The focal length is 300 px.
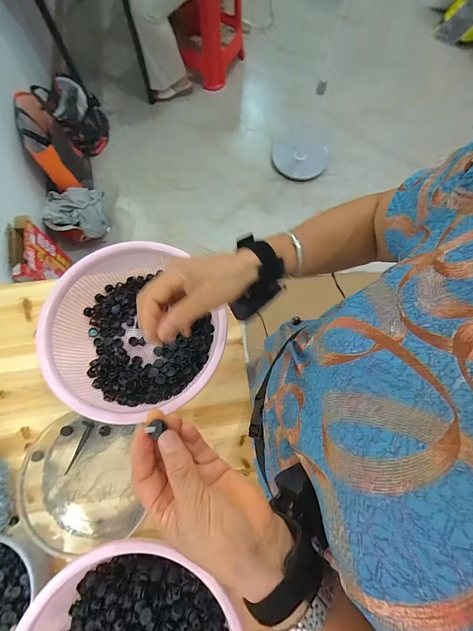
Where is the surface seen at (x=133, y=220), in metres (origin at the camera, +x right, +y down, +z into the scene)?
(-0.536, -0.494, 1.552)

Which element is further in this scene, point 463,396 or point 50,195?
point 50,195

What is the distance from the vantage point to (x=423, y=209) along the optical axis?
253 millimetres

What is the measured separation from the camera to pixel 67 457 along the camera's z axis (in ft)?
1.608

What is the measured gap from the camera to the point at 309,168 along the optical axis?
186.3cm

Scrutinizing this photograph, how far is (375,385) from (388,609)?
0.386ft

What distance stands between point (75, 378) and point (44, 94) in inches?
61.11

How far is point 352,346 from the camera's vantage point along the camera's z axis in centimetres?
21.8

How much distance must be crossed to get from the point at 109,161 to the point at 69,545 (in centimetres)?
166.3

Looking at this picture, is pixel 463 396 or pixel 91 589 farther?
pixel 91 589

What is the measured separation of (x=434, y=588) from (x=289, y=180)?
5.477 ft

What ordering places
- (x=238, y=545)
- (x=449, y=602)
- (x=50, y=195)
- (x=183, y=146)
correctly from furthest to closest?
(x=183, y=146) > (x=50, y=195) > (x=238, y=545) > (x=449, y=602)

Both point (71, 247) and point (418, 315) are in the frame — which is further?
point (71, 247)

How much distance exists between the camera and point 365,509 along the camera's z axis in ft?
0.581

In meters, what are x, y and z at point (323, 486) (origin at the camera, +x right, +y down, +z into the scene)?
(0.063, 0.124, 0.216)

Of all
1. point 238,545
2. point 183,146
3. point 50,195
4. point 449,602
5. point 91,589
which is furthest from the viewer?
point 183,146

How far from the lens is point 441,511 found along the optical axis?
14.7cm

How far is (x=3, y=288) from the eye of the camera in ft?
1.875

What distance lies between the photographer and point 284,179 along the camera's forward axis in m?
1.578

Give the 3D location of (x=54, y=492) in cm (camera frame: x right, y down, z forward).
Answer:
(-29.1, 28.2, 47.4)

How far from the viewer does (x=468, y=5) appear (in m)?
1.768

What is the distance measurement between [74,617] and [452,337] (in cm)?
59.0

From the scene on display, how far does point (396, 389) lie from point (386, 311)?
0.057m
